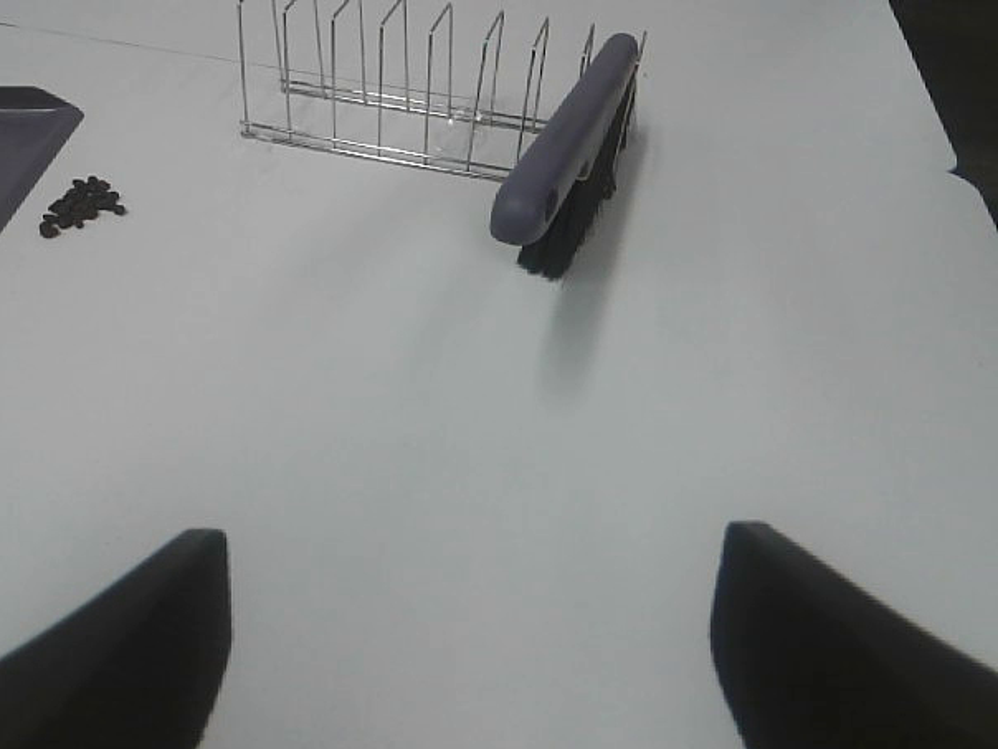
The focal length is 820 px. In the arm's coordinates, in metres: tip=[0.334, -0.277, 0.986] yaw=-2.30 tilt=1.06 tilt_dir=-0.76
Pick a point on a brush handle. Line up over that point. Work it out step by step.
Brush handle: pixel (562, 152)
Going straight down, the gripper lands: below the picture
Error right in the picture: about 0.066 m
Error up in the picture: about 0.315 m
Picture right, in the arm's axes = (cos(yaw), sin(yaw)) = (cos(-2.30), sin(-2.30)) = (-0.666, -0.746)
Picture up, in the arm's axes = (-sin(yaw), cos(yaw)) = (0.746, -0.666)
Move = error right * picture right + error up * picture up = 0.066 * (-0.666, -0.746) + 0.315 * (0.746, -0.666) = (0.191, -0.259) m
Goal = tip + move = (0.334, -0.277) + (0.191, -0.259) = (0.525, -0.536) m
Length of the move = sqrt(0.191^2 + (-0.259)^2) = 0.322 m
Already lined up (within 0.02 m)? 0.322 >= 0.02, so no
